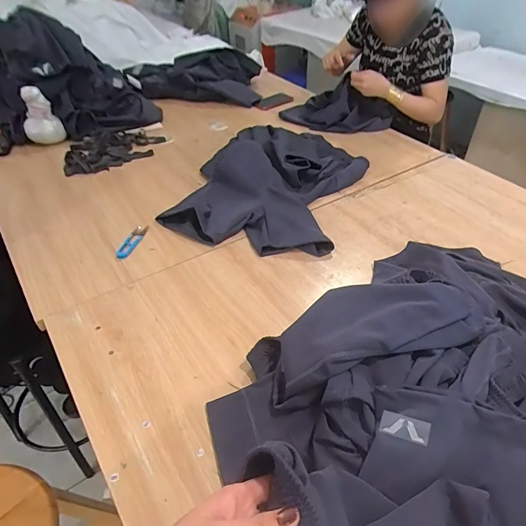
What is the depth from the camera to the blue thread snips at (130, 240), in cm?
84.0
